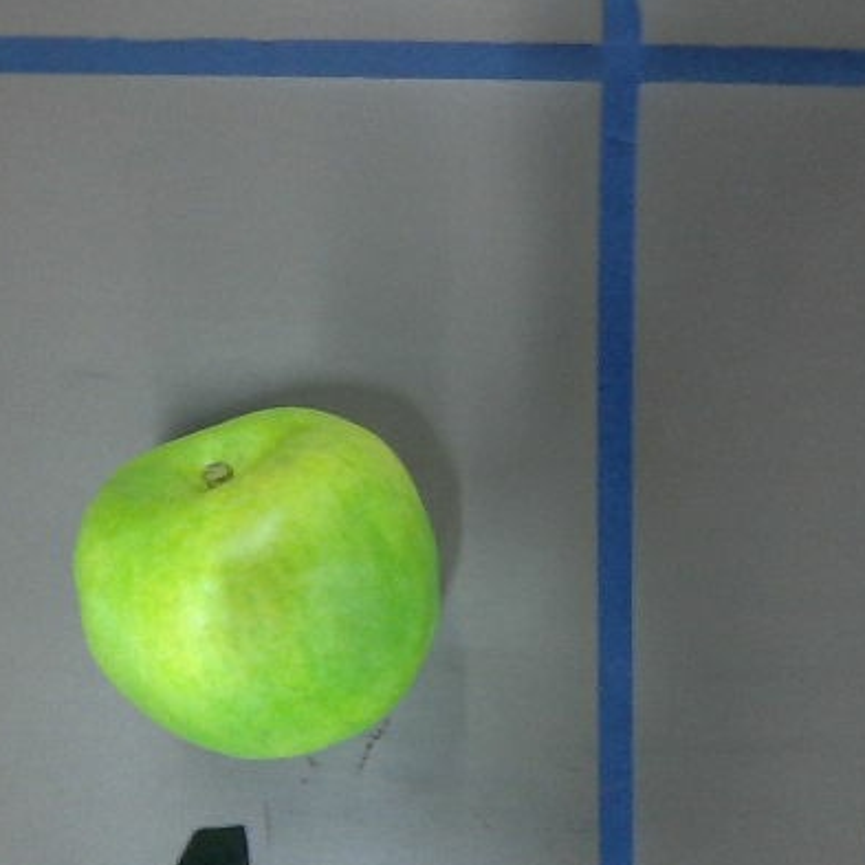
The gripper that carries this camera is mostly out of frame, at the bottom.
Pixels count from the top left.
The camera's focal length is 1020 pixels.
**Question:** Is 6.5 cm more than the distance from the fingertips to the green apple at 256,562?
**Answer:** Nope.

